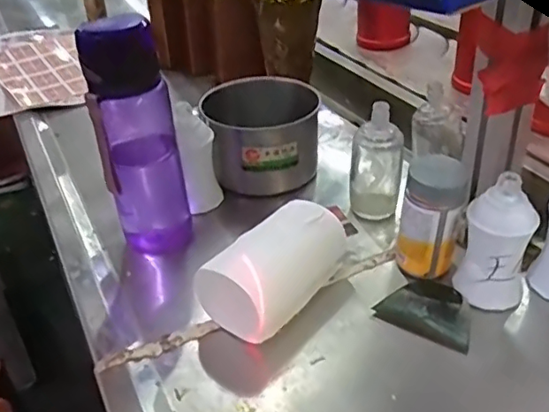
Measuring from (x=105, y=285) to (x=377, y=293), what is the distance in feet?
0.932

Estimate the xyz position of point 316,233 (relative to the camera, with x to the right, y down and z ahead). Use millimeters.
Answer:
(37, 25, 509)

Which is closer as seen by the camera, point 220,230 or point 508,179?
point 508,179

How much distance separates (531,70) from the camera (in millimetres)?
479

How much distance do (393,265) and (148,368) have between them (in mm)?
252

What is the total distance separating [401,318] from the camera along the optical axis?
49.7cm

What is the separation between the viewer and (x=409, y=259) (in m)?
0.534

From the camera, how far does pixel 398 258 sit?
0.550 meters

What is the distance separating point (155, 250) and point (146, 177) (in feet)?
0.291

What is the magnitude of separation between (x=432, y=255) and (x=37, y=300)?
3.500ft

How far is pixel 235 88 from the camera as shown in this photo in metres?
0.686

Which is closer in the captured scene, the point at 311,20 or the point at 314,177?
the point at 314,177

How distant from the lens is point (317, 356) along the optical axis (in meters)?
0.471

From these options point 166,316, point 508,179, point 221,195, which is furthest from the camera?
point 221,195

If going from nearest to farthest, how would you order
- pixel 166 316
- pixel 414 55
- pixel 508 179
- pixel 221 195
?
1. pixel 508 179
2. pixel 166 316
3. pixel 221 195
4. pixel 414 55

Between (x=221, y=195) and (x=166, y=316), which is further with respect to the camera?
(x=221, y=195)

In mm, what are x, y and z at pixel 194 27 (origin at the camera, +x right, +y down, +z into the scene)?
(-130, -287, 922)

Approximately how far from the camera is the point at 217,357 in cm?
49.1

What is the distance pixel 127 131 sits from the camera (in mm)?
535

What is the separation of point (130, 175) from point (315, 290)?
0.208 metres

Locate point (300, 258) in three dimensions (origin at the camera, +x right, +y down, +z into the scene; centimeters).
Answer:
(2.3, 4.7, 50.7)

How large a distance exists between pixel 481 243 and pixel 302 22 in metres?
0.470

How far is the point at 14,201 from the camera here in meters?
1.875
